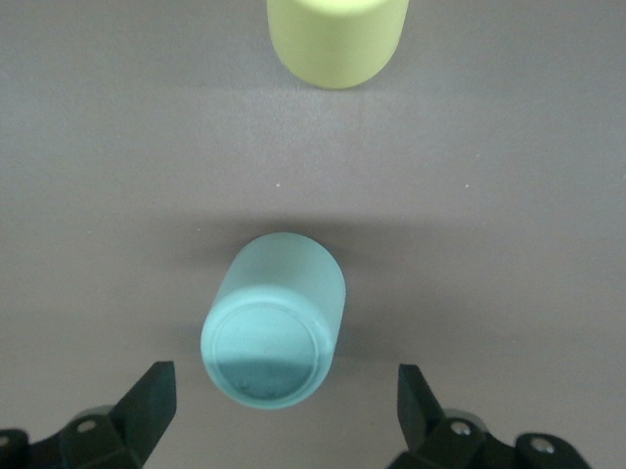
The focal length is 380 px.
**For lining up with the yellow cup at (334, 43), which lateral direction is correct for the gripper?**
right

**Moving the mint cup at (270, 331) toward the yellow cup at (334, 43): up or down, as seen in the picture?**
up

